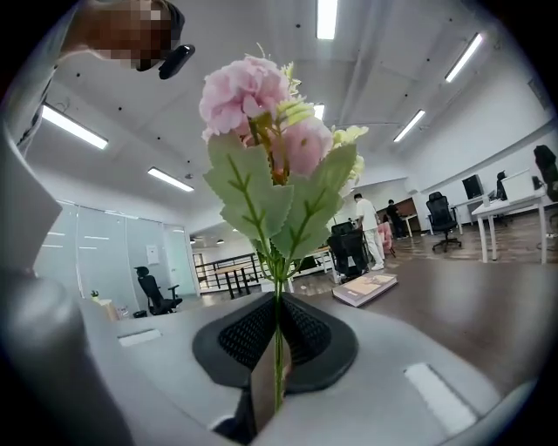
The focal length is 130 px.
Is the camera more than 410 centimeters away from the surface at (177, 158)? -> no
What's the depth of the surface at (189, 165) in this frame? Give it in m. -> around 3.045 meters
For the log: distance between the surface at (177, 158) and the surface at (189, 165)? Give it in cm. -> around 43.0 centimeters
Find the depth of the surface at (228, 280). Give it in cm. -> around 293.7 centimeters
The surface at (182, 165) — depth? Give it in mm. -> around 2908 millimeters
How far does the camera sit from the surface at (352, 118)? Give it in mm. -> around 2419 millimeters
